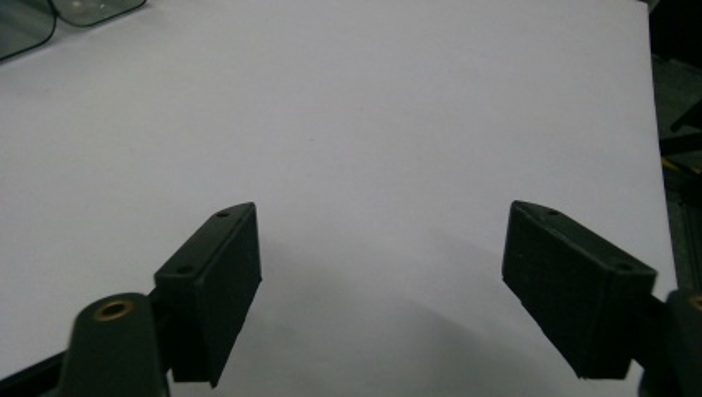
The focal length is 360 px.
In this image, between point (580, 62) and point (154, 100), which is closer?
point (154, 100)

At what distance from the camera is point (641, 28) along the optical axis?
295mm

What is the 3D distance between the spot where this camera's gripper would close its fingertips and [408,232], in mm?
30

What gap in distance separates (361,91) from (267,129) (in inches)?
2.28

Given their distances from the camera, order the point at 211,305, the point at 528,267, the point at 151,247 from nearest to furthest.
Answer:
the point at 211,305 → the point at 528,267 → the point at 151,247

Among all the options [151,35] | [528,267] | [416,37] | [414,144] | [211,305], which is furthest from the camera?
[416,37]

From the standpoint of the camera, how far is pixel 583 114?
20.5cm

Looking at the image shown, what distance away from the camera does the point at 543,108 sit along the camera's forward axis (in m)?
0.20

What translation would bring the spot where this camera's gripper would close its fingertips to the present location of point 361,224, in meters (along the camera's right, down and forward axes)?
(-0.005, 0.003, 0.026)

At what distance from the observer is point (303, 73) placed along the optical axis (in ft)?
0.65

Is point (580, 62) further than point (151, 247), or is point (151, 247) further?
point (580, 62)

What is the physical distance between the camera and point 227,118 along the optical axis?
0.17m

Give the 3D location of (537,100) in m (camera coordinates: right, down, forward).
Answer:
(0.109, -0.057, 0.209)

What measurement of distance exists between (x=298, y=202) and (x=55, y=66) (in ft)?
0.48

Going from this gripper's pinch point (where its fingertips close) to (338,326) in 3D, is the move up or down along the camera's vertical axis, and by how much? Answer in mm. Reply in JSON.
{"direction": "down", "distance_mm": 34}

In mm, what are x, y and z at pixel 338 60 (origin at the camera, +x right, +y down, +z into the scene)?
(-7, -81, 210)

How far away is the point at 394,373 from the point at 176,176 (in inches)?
4.25

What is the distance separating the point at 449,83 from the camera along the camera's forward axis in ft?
0.69

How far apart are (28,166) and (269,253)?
0.10m

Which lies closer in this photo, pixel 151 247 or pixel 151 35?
pixel 151 247

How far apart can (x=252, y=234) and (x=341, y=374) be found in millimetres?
49

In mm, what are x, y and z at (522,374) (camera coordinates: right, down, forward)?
(53, 54, 110)

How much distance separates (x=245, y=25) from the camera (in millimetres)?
223

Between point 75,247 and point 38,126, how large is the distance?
0.226 feet

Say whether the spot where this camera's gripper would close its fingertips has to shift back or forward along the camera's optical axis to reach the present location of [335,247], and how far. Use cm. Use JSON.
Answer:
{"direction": "forward", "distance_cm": 1.8}

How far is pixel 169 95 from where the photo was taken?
0.17 m

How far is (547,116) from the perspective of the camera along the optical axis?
200mm
